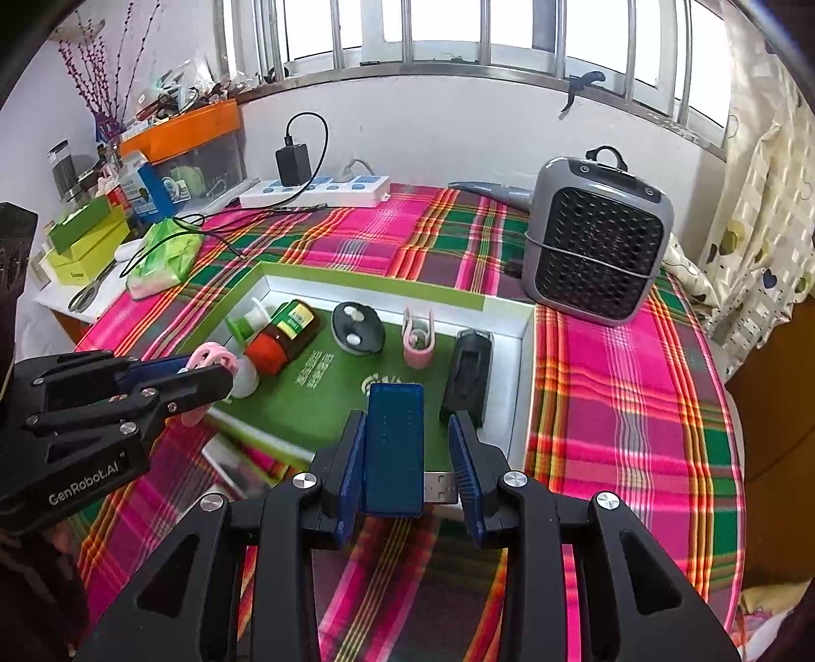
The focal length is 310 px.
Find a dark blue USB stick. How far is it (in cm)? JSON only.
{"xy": [395, 448], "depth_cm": 10.8}
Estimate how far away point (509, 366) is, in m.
0.215
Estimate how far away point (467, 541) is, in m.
0.140
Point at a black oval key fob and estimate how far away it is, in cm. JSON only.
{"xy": [355, 329], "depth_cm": 22.0}
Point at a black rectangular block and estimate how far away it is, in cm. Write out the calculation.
Position in the image: (466, 377)
Edge pixels: (449, 375), (487, 381)
Span in the image = √((487 - 449)² + (381 - 375)²) = 38 px
Actual span ≈ 2.4 cm
Distance from the camera = focal length × actual span / span in the image = 310 × 2.4 / 38 = 19.6 cm
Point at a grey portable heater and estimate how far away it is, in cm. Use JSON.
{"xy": [596, 245], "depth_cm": 19.3}
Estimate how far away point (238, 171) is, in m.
0.577
